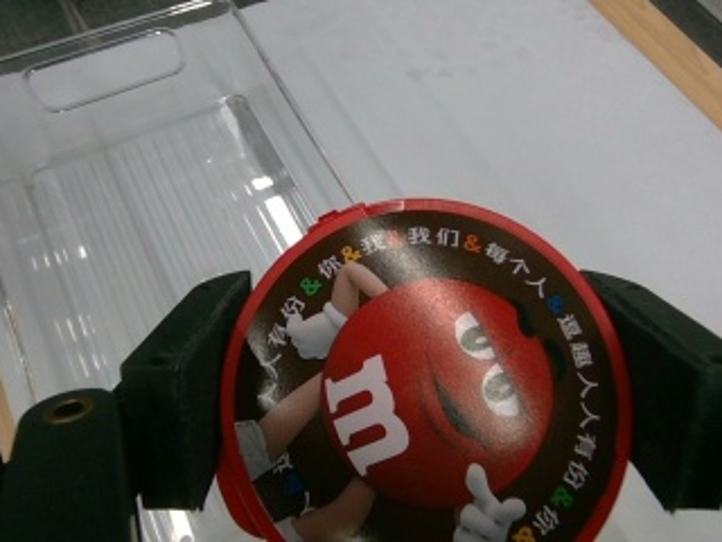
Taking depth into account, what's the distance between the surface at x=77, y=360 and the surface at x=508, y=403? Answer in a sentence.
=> My estimate is 26.6 cm.
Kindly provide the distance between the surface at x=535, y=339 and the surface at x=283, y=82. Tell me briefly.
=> Roughly 33.1 cm in a straight line.
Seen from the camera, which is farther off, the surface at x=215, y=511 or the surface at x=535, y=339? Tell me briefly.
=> The surface at x=215, y=511, by depth.
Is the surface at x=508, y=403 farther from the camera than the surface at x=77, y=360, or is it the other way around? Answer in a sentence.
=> It would be the surface at x=77, y=360.
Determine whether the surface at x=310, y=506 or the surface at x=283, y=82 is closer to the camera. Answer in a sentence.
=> That would be the surface at x=310, y=506.
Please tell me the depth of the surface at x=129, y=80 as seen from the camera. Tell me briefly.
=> Roughly 34.4 cm.
